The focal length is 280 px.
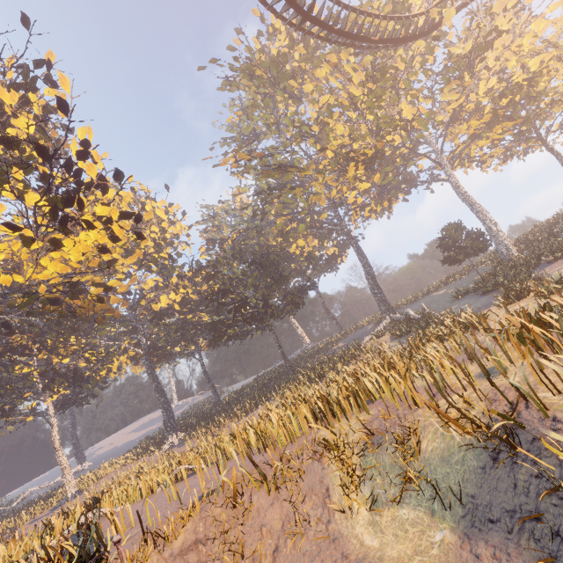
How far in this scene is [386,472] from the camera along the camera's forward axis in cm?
621

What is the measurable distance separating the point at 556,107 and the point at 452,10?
14.4m

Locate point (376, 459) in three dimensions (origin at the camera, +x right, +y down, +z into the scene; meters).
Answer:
(2.31, 4.31, 6.80)

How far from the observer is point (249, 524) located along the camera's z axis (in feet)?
22.5

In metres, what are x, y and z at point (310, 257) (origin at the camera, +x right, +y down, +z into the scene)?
(4.47, -3.78, 44.00)

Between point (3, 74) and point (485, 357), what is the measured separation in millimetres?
31672

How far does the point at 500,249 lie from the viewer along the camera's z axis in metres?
26.9

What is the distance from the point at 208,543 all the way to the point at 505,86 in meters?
38.5

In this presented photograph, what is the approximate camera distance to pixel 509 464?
4.57 meters

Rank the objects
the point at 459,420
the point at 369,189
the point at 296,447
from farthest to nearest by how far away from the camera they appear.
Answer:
the point at 369,189
the point at 296,447
the point at 459,420

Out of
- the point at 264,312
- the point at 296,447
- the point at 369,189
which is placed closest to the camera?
the point at 296,447

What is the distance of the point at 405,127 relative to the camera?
28047mm

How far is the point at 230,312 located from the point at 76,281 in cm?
1429

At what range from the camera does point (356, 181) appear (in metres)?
32.7

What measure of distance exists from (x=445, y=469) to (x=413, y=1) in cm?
4066

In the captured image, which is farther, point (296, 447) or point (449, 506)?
point (296, 447)

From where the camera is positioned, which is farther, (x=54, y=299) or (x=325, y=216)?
(x=325, y=216)

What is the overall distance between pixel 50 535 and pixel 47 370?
21.6 m

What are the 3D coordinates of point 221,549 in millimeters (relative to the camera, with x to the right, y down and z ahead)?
(-1383, 6148, 6461)

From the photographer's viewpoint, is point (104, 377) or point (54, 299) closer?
point (54, 299)

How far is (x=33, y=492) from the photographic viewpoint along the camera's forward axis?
52.1m

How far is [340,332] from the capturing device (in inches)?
1895

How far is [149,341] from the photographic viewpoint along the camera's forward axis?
132 ft
